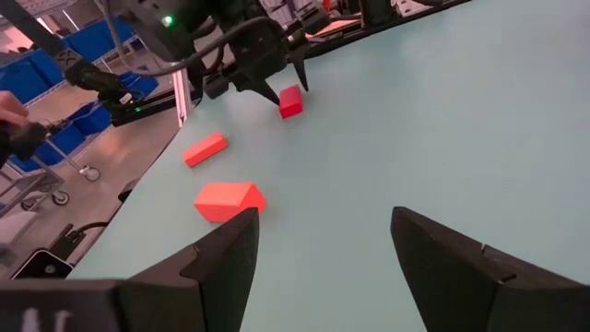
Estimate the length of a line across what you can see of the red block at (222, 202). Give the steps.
True size ≈ 6.6 cm
Opposite edges: (194, 202), (265, 202)
Apparent size = 265 − 194 = 71 px
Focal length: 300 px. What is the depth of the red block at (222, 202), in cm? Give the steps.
Depth = focal length × true size / apparent size = 300 × 6.6 / 71 = 27.9 cm
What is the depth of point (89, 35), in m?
2.89
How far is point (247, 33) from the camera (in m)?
0.31
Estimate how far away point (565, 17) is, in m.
0.32
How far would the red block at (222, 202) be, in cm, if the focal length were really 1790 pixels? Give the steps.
Depth = focal length × true size / apparent size = 1790 × 6.6 / 71 = 166.4 cm
